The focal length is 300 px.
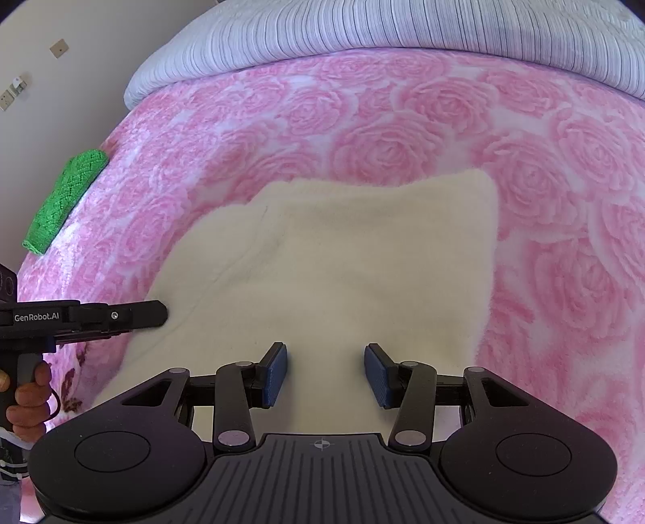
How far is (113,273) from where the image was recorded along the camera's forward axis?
34.1cm

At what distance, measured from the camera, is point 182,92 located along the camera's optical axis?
0.583m

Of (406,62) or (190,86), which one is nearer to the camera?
(406,62)

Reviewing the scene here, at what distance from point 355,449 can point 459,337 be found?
0.115 m

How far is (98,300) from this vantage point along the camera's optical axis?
32.6 centimetres

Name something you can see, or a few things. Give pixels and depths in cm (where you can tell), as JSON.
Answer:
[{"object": "folded green cloth", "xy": [65, 198]}, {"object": "pink rose-patterned blanket", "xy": [403, 120], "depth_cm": 31.5}, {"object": "striped duvet", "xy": [403, 36], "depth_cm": 35.8}, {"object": "cream fleece garment", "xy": [343, 265]}]

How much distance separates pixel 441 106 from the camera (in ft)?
1.016

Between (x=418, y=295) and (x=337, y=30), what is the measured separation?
506 millimetres

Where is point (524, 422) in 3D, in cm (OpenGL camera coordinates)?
(4.7, -3.3, -5.2)

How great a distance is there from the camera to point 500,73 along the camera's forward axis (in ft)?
1.014

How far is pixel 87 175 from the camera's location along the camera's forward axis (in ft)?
1.613

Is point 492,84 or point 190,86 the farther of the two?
point 190,86

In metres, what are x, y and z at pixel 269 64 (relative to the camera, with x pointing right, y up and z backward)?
(-0.109, 0.447, -0.498)

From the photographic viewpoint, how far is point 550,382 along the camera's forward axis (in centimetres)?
16.1

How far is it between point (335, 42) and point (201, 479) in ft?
1.956

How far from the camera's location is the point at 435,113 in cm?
30.7

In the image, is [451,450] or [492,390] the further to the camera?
[492,390]

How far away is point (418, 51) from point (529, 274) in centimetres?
41.5
